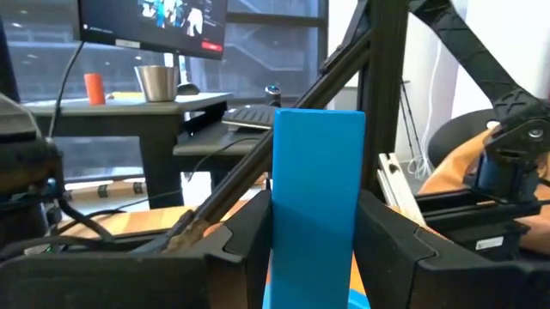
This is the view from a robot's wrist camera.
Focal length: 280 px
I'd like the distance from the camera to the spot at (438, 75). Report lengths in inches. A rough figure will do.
about 116 inches
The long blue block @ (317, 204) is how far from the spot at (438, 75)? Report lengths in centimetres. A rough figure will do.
about 343 centimetres
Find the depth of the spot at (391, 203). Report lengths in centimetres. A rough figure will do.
about 29 centimetres
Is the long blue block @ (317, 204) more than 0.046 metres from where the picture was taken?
yes
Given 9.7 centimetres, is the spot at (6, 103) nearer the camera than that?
no
